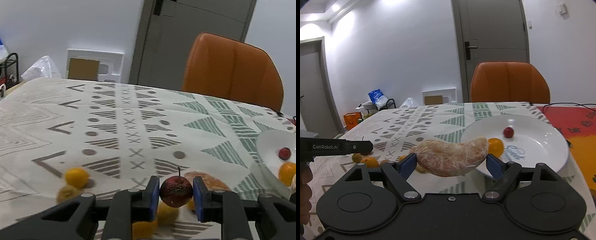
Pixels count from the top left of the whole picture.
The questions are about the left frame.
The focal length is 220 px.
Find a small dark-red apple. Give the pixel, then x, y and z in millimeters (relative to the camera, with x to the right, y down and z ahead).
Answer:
(175, 192), at (16, 45, 127)

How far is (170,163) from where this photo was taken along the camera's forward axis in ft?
0.939

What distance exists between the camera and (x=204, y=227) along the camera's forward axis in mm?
203

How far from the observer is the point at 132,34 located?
1576 millimetres

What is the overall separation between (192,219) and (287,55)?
1.335m

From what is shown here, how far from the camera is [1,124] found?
0.296 metres

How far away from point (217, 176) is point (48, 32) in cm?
170.8

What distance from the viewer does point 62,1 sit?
4.561 ft

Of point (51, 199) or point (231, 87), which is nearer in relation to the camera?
point (51, 199)

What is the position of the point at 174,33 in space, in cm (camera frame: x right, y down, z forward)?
(18.9, -68.6, 158.8)

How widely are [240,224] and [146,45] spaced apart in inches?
66.03

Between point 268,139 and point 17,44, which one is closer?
point 268,139

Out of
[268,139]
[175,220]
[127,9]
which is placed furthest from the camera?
[127,9]

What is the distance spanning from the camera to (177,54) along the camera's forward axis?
1.673 m

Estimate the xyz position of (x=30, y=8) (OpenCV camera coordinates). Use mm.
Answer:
(-986, -900, 1371)

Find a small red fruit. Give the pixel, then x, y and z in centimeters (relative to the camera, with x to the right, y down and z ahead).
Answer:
(284,153), at (24.5, 5.9, 32.6)

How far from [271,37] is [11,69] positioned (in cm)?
207.9

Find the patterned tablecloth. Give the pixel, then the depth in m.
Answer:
(110, 136), 0.320 m

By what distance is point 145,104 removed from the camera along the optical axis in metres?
0.434

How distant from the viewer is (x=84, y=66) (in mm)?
1601
